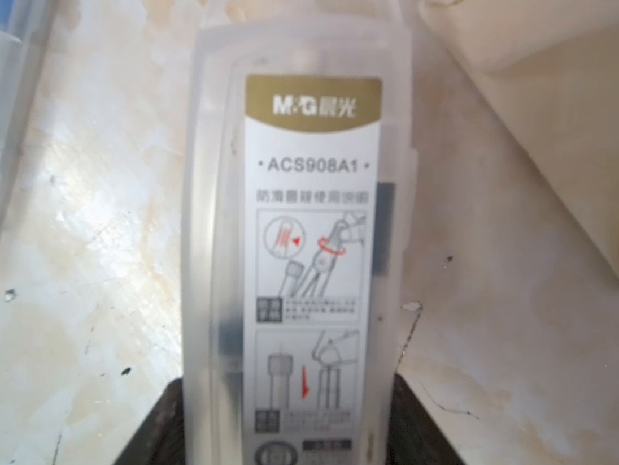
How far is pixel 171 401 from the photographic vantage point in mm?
87

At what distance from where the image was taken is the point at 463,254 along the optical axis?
0.481ft

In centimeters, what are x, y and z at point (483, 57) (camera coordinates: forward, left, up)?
(13.2, -6.1, 5.8)

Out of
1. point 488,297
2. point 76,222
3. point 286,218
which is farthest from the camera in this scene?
point 488,297

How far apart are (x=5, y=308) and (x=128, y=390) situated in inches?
2.03

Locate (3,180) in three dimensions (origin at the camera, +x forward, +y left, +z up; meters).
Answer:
(0.120, 0.102, 0.016)

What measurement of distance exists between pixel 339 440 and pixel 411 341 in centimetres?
8.0

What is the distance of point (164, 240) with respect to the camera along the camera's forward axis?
135 millimetres

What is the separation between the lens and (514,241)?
0.484 ft

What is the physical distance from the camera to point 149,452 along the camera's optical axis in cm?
7.4

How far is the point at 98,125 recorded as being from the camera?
125mm

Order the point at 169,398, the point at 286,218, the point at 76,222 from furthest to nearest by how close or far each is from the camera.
the point at 76,222, the point at 169,398, the point at 286,218

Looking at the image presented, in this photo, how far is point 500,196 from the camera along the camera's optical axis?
14.4 cm

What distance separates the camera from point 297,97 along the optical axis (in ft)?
0.207

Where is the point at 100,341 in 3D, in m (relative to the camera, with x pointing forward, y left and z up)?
(0.140, 0.077, -0.036)

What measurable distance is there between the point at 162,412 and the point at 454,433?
0.121 metres

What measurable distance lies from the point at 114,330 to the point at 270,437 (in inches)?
3.50

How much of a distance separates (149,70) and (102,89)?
1.7 centimetres

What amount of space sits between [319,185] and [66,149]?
0.349 feet

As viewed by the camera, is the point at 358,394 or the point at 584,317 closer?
the point at 358,394

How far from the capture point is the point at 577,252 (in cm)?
15.1

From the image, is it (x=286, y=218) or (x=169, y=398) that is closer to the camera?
(x=286, y=218)

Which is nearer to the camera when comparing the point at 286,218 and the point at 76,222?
the point at 286,218
